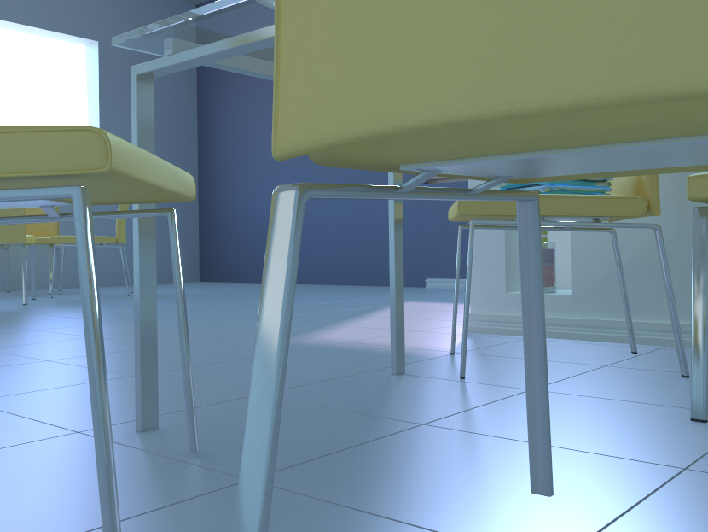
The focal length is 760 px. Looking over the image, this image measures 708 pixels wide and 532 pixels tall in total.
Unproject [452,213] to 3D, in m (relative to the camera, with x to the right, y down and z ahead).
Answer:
(0.23, -0.12, 1.76)

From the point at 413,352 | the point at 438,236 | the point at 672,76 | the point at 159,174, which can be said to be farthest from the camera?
the point at 438,236

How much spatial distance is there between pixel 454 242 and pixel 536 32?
4.74 metres

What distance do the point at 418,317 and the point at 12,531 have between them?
2315 millimetres

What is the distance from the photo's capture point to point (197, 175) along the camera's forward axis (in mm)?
6827

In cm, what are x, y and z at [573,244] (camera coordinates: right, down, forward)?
(64, -6, 219)

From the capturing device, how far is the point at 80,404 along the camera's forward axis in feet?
4.50

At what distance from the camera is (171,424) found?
1.20 meters

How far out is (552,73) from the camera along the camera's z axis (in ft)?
1.15

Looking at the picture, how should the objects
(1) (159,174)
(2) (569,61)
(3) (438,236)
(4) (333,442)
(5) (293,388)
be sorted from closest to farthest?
(2) (569,61), (1) (159,174), (4) (333,442), (5) (293,388), (3) (438,236)

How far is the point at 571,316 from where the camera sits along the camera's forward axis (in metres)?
2.20

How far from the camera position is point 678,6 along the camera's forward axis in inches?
12.5

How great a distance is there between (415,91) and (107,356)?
176 cm

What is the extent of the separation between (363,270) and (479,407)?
170 inches

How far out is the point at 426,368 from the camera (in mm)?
1713

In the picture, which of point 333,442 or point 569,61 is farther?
point 333,442

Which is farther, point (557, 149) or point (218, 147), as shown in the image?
point (218, 147)

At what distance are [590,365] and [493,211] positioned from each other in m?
0.45

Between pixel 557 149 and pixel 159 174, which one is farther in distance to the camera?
pixel 159 174

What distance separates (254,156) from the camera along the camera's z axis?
249 inches

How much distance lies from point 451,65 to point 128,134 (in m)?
6.29

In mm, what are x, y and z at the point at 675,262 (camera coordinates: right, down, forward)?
(855, -9, 2007)

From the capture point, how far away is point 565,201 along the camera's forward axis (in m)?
1.54
